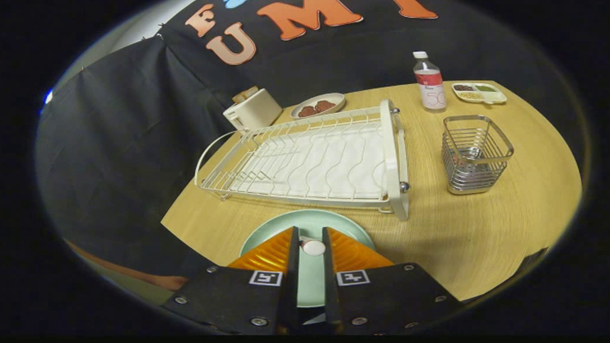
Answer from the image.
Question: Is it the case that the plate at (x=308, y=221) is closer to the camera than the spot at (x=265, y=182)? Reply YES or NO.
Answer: YES.

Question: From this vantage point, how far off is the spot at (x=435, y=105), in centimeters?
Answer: 33.7 cm.

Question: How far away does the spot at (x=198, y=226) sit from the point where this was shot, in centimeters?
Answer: 45.8 cm.

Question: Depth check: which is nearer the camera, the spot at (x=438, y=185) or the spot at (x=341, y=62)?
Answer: The spot at (x=438, y=185).

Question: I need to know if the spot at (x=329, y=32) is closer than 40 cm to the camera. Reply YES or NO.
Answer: NO.

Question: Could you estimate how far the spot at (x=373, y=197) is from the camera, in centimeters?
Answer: 27.3 cm.

